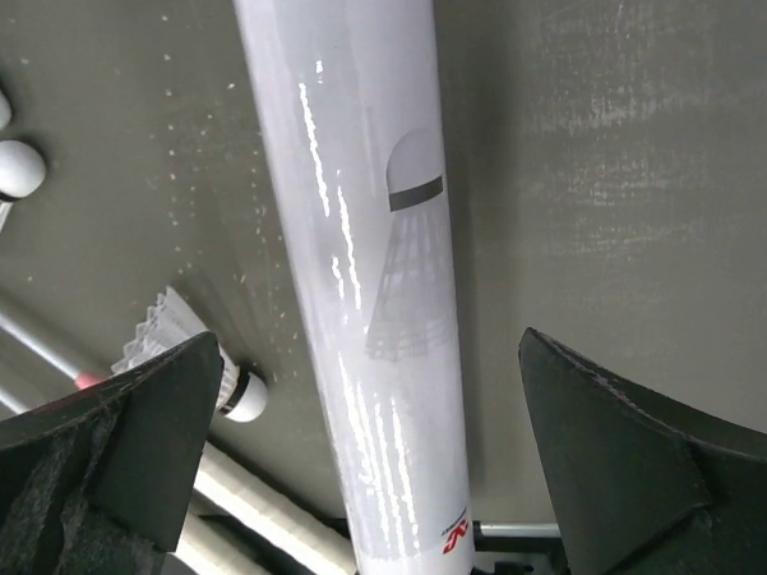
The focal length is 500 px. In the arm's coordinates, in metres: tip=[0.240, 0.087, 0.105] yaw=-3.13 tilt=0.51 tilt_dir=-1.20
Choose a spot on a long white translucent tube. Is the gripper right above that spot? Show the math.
Long white translucent tube: pixel (337, 32)
Where the gripper would land: (389, 297)
Error right in the image ~ -0.016 m
Error up in the image ~ 0.084 m
Image right, in the arm's axes = (cos(yaw), sin(yaw)) = (cos(-3.13), sin(-3.13)) = (-1.000, -0.012)
Image up, in the arm's axes = (-sin(yaw), cos(yaw)) = (0.012, -1.000)
Move = error right * image right + error up * image up = -0.016 * (-1.000, -0.012) + 0.084 * (0.012, -1.000) = (0.017, -0.084) m
New position = tip + move = (0.240, 0.087) + (0.017, -0.084) = (0.257, 0.003) m
Length of the move = sqrt(0.017**2 + (-0.084)**2) = 0.086 m
Lined up (within 0.02 m)? 0.086 >= 0.02, so no
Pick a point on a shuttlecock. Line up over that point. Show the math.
Shuttlecock: pixel (172, 322)
Where the gripper would land: (389, 297)
Error right in the image ~ -0.118 m
Error up in the image ~ -0.046 m
Image right, in the arm's axes = (cos(yaw), sin(yaw)) = (cos(-3.13), sin(-3.13)) = (-1.000, -0.012)
Image up, in the arm's axes = (-sin(yaw), cos(yaw)) = (0.012, -1.000)
Move = error right * image right + error up * image up = -0.118 * (-1.000, -0.012) + (-0.046) * (0.012, -1.000) = (0.117, 0.047) m
New position = tip + move = (0.240, 0.087) + (0.117, 0.047) = (0.357, 0.134) m
Length of the move = sqrt(0.117**2 + 0.047**2) = 0.126 m
Lined up already (within 0.02 m)? 0.126 >= 0.02, so no
